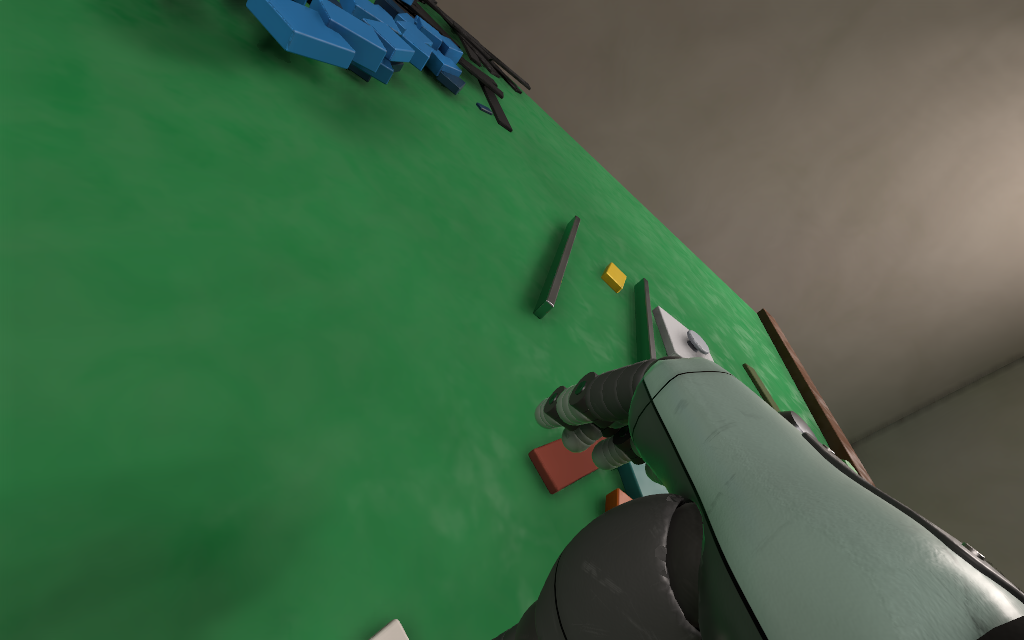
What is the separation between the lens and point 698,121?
2.171 meters

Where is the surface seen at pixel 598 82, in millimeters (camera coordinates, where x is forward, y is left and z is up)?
(2184, -402, 1104)

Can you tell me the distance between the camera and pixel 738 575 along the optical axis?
0.071 m

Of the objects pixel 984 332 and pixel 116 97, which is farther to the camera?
pixel 984 332

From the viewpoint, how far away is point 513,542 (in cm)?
27.2

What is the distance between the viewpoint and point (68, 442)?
0.171 m

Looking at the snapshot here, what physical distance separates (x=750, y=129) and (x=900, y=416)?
183.6 cm

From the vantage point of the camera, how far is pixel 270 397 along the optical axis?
23.3 cm

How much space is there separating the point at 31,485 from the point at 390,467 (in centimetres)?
13.6

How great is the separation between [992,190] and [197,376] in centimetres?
296.3

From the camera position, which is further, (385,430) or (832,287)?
(832,287)

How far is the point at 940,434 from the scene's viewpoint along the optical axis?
2.403 metres

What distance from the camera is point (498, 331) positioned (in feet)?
1.346

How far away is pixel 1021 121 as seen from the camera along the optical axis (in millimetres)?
1928

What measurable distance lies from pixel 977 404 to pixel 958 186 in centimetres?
111.4

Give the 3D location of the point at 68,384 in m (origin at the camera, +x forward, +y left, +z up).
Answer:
(0.182, 0.172, -0.025)

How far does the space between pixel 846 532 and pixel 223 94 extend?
1.514 ft

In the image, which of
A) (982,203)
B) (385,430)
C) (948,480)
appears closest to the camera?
(385,430)

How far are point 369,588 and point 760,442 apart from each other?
0.184 meters

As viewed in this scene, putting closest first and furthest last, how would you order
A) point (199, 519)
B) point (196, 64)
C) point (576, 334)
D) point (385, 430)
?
point (199, 519)
point (385, 430)
point (196, 64)
point (576, 334)

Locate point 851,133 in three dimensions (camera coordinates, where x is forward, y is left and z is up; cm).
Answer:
(206.8, -149.4, 82.1)

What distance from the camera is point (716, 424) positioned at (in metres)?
0.100

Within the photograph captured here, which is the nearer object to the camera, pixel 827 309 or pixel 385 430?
pixel 385 430
